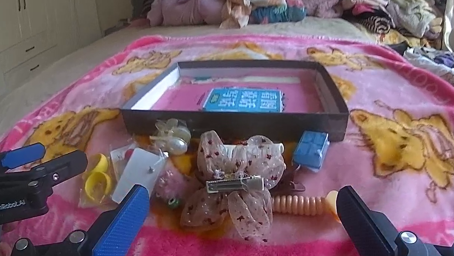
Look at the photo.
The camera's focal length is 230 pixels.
Across, is the small blue box near x=312, y=145 bigger than 1 cm?
=> Yes
